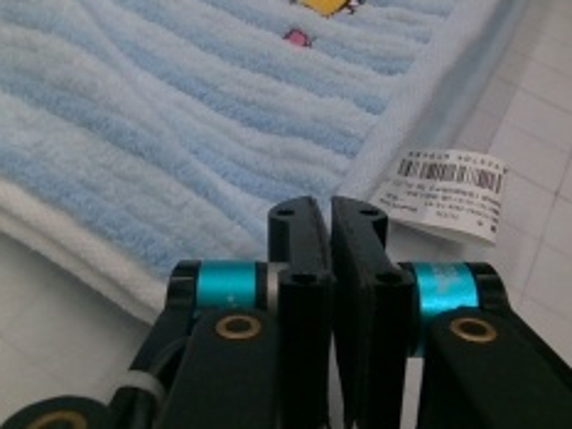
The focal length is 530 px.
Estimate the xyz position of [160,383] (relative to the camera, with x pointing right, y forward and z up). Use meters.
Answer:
(-0.016, 0.065, -0.021)

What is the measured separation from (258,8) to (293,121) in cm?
5.5

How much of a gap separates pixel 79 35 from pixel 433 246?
114 mm

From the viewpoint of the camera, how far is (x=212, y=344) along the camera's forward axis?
6.5 centimetres

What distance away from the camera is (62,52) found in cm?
14.8

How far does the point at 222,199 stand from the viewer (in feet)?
0.385

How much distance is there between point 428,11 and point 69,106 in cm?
13.7

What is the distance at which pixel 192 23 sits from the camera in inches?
6.89

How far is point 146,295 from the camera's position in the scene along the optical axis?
10.2 centimetres

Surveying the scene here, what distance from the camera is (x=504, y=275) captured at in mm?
142

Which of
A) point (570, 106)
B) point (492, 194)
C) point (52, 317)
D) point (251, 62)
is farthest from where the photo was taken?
point (570, 106)

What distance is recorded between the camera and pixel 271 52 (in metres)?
0.171

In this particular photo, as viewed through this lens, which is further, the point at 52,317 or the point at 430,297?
the point at 52,317

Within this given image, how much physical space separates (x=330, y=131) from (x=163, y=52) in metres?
0.059

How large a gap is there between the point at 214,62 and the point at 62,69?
45 millimetres

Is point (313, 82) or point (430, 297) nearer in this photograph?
point (430, 297)

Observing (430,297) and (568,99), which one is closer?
(430,297)

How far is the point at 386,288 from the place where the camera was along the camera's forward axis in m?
0.075

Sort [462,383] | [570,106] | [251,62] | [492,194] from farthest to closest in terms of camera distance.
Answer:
[570,106] > [251,62] > [492,194] > [462,383]

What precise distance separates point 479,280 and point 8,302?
3.84 inches

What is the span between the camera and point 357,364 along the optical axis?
7.9 cm

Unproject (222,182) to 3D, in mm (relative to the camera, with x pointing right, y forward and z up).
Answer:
(-15, 126, 8)

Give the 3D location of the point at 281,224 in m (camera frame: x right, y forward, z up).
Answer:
(-0.001, 0.095, -0.002)
